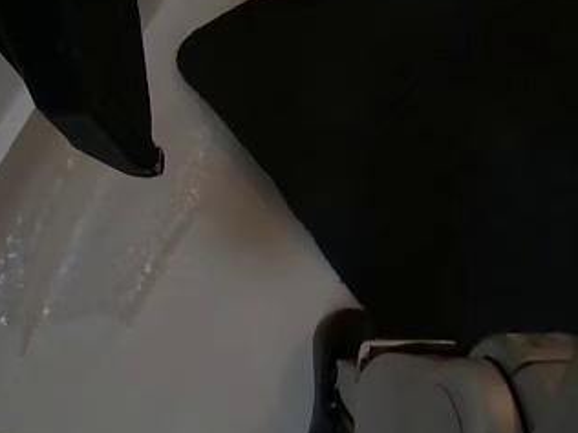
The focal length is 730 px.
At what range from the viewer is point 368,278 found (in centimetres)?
63.4

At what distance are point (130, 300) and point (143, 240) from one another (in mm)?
54

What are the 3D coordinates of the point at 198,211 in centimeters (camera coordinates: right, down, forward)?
(-7.9, -0.4, 64.4)

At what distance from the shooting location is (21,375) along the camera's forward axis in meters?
0.58

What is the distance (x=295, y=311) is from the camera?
2.045ft

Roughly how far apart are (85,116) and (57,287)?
550 mm

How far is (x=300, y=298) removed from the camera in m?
0.63

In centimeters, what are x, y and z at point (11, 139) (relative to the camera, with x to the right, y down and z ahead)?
(-22.5, -6.2, 60.0)

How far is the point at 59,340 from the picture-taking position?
1.956 ft

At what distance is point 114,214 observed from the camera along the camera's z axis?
2.081 ft

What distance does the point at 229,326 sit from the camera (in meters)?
0.61

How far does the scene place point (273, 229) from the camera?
0.65 meters

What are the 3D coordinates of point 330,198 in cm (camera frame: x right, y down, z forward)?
(3.7, -1.5, 65.4)

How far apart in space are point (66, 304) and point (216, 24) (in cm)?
30.3

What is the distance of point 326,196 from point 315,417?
0.20 metres

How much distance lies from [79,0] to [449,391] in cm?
20.4

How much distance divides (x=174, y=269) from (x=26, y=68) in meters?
0.55

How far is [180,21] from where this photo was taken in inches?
28.08
